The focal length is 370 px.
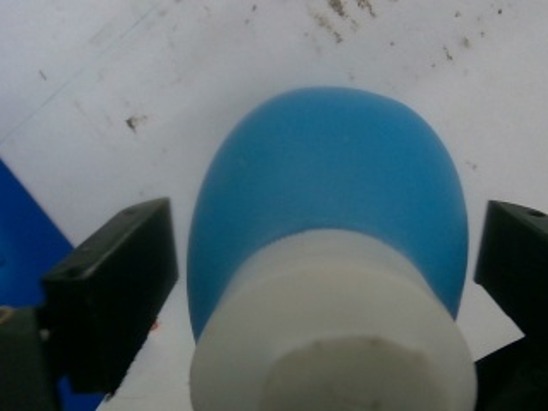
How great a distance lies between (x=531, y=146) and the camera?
20.7 centimetres

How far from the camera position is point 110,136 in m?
0.229

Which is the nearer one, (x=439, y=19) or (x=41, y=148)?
(x=439, y=19)

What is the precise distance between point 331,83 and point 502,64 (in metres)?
0.094

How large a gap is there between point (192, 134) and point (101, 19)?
0.261ft

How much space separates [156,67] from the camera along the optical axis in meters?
0.216

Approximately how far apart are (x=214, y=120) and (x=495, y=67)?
0.526ft

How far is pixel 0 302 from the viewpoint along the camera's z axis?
190 mm

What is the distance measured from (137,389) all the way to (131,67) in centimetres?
22.4

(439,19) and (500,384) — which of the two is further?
(500,384)

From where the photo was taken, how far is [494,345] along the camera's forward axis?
0.795 feet

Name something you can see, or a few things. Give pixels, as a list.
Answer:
- blue bottle (329,213)

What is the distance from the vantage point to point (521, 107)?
202 mm

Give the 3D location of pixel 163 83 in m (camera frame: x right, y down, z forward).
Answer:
(-0.064, -0.071, 0.218)

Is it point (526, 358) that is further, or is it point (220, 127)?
point (526, 358)

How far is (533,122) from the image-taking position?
204mm

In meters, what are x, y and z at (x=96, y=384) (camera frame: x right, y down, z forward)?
(-0.034, 0.035, 0.073)

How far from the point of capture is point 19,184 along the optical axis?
23.9cm
